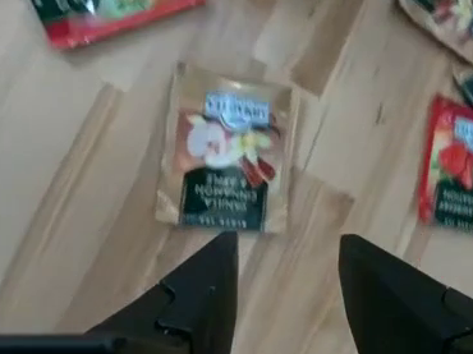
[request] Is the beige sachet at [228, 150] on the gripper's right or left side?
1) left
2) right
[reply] 1
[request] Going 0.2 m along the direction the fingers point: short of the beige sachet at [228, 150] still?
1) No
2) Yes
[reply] 1
